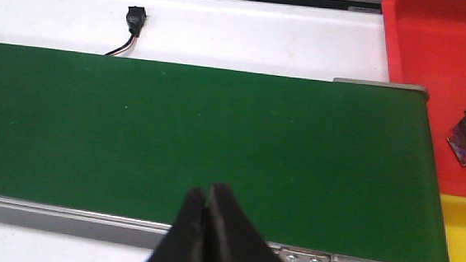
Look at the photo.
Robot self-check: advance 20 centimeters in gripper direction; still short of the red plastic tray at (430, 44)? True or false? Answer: true
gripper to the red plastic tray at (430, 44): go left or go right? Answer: right
